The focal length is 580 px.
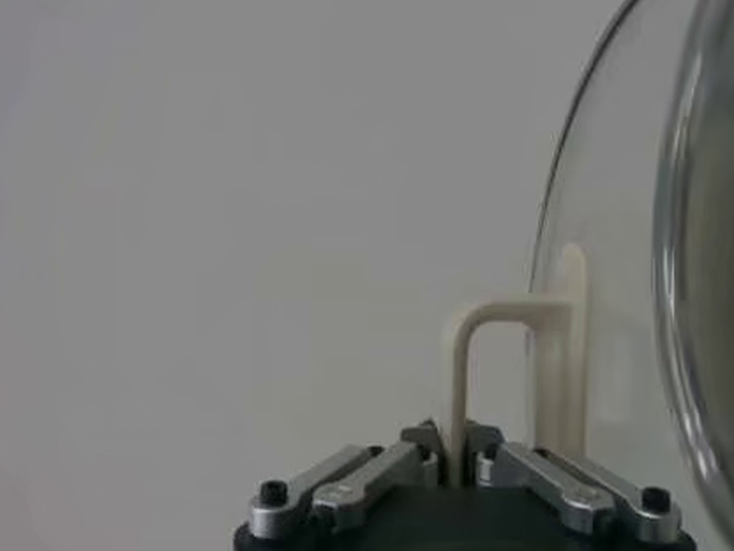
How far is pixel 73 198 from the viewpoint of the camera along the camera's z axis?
551 millimetres

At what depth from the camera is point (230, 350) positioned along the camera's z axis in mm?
527

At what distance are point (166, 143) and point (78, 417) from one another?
25.5 cm

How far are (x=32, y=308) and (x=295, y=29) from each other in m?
0.343

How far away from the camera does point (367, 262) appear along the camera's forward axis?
52.3 centimetres

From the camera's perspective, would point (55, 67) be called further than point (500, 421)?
Yes

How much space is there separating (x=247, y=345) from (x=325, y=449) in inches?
4.50

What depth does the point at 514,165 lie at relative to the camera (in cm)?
51.2

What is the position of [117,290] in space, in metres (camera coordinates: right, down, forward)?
(-0.221, 0.014, 0.541)

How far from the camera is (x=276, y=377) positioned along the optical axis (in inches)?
20.51

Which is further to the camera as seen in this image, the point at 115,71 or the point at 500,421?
the point at 115,71

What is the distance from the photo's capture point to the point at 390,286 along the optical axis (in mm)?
519

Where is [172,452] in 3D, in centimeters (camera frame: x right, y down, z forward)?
(-17.0, 15.6, 52.4)

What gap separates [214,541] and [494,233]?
364mm

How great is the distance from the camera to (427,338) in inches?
20.15

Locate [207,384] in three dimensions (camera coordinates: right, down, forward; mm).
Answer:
(-140, 96, 527)

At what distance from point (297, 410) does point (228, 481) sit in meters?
0.085

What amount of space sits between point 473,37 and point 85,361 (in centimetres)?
44.8

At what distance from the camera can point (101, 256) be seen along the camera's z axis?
0.545m

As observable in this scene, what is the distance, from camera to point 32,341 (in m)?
0.545
